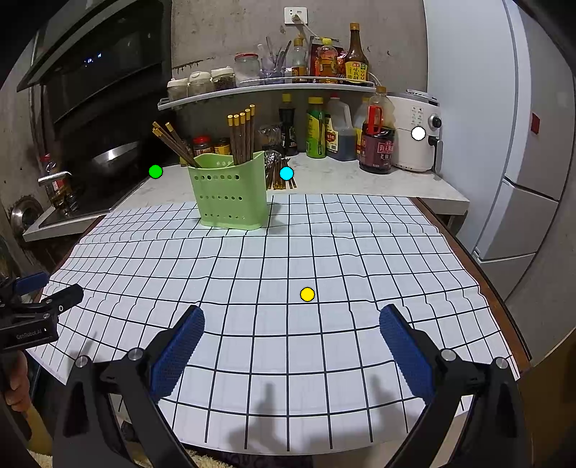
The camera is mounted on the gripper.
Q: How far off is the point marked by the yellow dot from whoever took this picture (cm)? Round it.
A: Approximately 29 centimeters.
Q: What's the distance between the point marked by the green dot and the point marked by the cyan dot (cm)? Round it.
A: They're about 63 centimeters apart.
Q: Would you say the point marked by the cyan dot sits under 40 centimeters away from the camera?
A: Nope
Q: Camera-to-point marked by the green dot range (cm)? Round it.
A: The point marked by the green dot sits about 82 centimeters away.
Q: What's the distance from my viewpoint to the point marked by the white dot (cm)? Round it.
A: The point marked by the white dot sits about 60 centimeters away.
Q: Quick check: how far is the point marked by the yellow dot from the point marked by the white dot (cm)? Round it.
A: My estimate is 68 centimeters.
